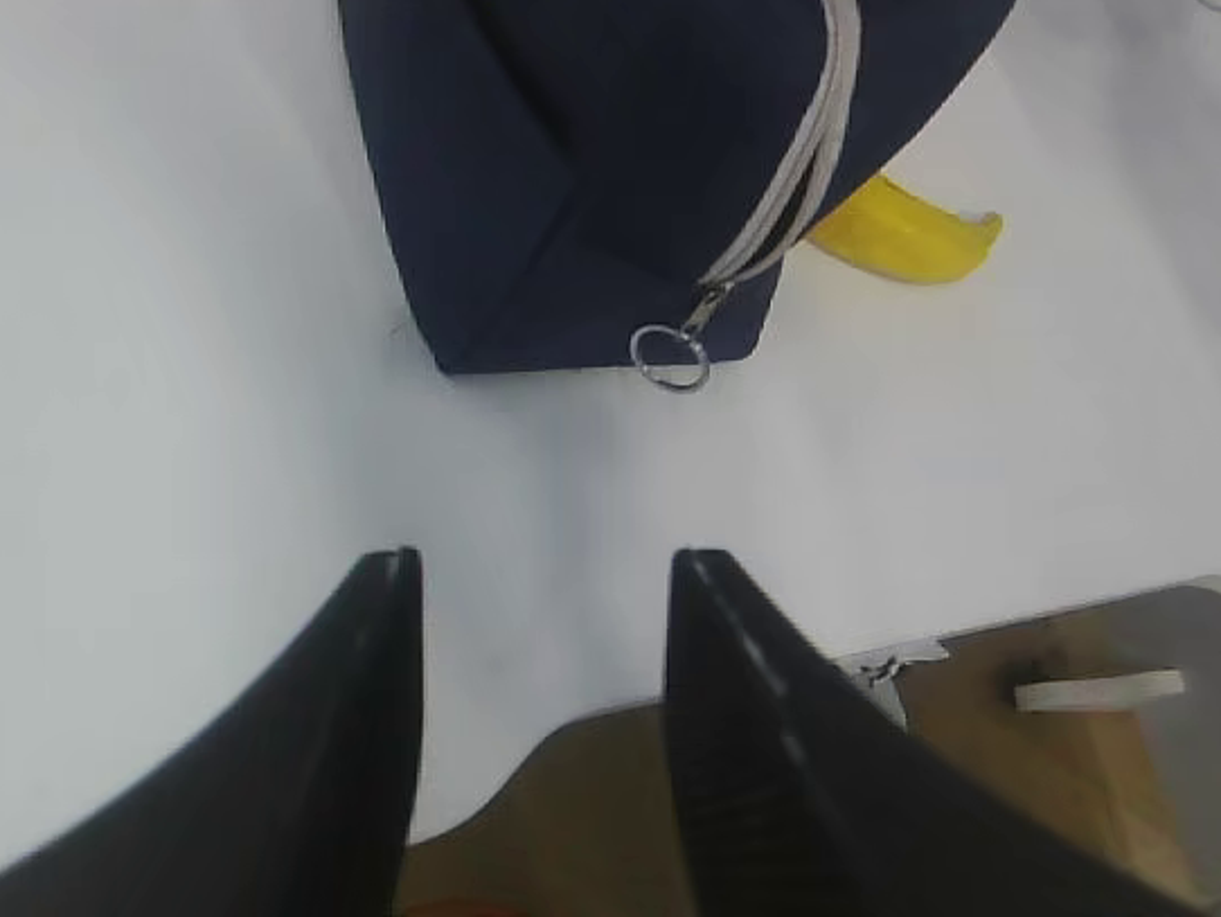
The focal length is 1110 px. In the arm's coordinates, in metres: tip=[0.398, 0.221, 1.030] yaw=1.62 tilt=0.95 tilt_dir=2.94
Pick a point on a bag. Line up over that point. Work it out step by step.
Bag: at (625, 93)
Where the gripper would land: (246, 868)
Gap right in the picture ≈ 0.055 m
Gap up in the picture ≈ 0.176 m
Picture right, in the arm's axes = (cos(yaw), sin(yaw)) = (cos(1.62), sin(1.62)) = (-0.049, 0.999)
Picture up, in the arm's axes = (-sin(yaw), cos(yaw)) = (-0.999, -0.049)
Move = gap right · picture right + gap up · picture up = 0.055 · (-0.049, 0.999) + 0.176 · (-0.999, -0.049) = (-0.179, 0.046) m
Goal = tip + move = (0.398, 0.221) + (-0.179, 0.046) = (0.219, 0.267) m
Distance to move = √((-0.179)² + 0.046²) = 0.185 m
Lined up already (within 0.02 m)? 0.185 ≥ 0.02, so no
